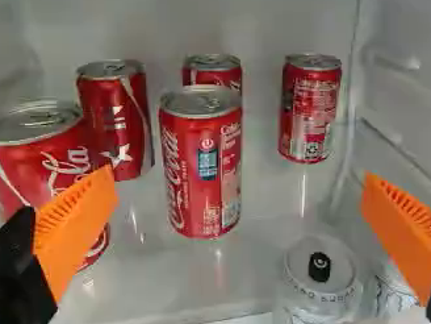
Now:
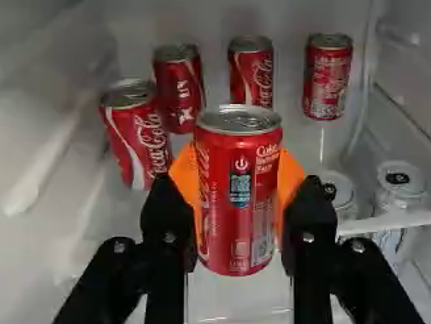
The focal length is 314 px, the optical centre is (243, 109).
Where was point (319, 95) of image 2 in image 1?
[301, 130]
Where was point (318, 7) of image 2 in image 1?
[296, 26]
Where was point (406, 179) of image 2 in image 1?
hidden
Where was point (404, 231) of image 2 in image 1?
hidden
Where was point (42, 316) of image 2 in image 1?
out of view
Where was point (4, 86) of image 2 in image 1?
out of view
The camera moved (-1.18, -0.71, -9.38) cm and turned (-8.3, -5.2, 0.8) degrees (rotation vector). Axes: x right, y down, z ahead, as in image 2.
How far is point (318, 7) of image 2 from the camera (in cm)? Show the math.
Match in image 1: (296, 26)
Lens distortion: small
Without the rotation = (296, 26) rotated by (8.3, 5.2, -0.8) degrees = (328, -28)
Parallax in y = -28 − 7 = -35 px
Pixels from centre = -28 − 109 = -137 px
Depth = (focal length × move down − pixels from centre × move ahead) / parallax = (314 × (-0.71) − (-137) × (-9.38)) / (-35) = (-222.94 − 1285.06) / (-35) = -1508 / (-35) = 43.1 cm
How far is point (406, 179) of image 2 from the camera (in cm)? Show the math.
Match in image 1: hidden, so can't triangulate
Depth ≈ 34.6 cm
